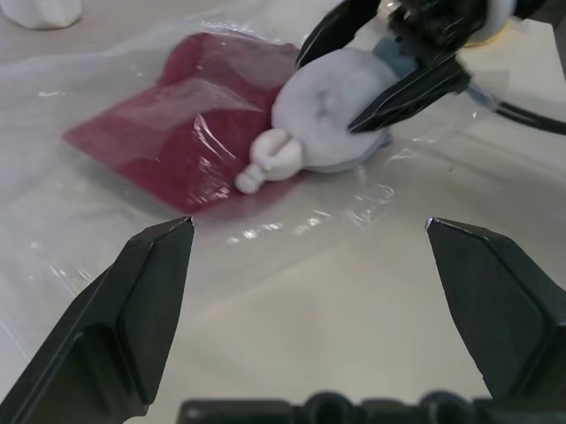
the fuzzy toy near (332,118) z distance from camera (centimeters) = 20.8
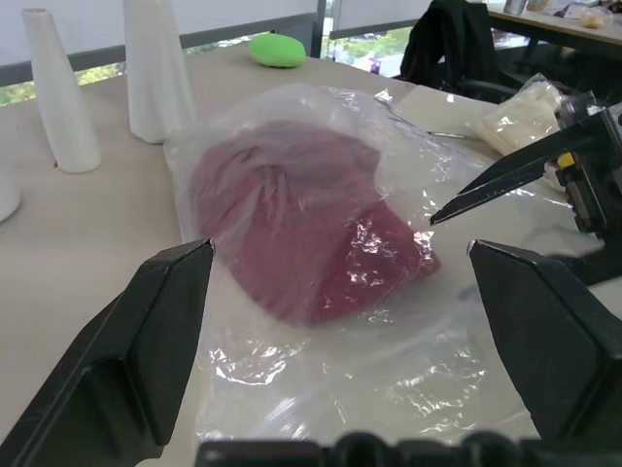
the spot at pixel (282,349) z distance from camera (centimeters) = 21.0
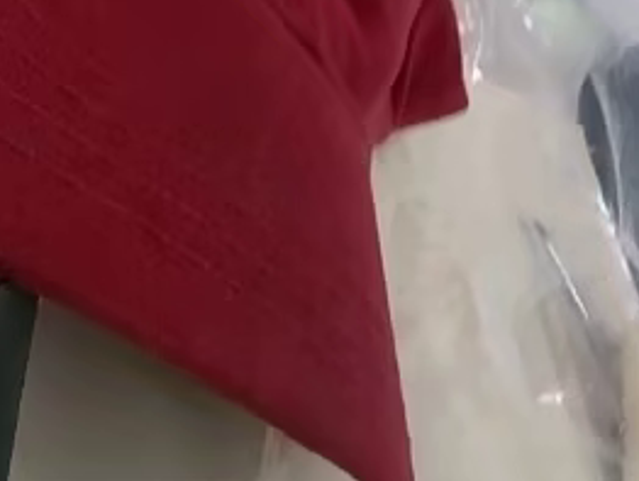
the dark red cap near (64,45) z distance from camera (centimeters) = 12.4
